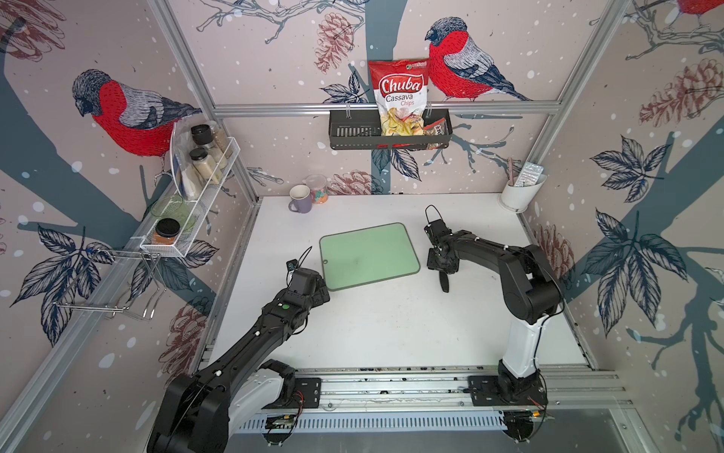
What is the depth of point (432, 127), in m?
0.87
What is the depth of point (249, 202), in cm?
125.7
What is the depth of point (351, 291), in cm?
94.1
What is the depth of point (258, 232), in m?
1.13
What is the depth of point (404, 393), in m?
0.75
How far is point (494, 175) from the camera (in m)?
1.22
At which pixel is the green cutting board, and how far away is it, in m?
(367, 256), 1.019 m
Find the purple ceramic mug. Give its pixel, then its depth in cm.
(300, 194), 113.6 cm
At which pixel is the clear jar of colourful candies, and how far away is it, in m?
(317, 185), 1.151 m
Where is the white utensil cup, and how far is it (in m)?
(516, 199), 1.110 m
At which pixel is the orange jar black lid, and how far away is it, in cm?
(166, 231), 60.2 cm
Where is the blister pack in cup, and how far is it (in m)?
(530, 172), 1.074 m
